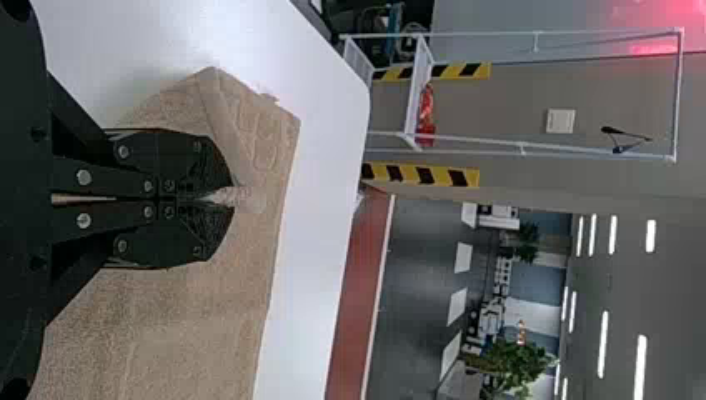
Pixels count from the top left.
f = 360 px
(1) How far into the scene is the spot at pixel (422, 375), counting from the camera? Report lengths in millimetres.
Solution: About 4909 millimetres
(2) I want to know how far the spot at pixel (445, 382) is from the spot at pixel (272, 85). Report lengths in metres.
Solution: About 7.218 metres
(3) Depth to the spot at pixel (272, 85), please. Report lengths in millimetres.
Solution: About 382 millimetres
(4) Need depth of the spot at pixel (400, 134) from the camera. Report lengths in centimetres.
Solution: About 178.7 centimetres
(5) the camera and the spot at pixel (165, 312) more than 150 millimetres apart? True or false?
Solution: True
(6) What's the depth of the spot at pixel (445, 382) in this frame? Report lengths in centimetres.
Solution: About 647.8 centimetres
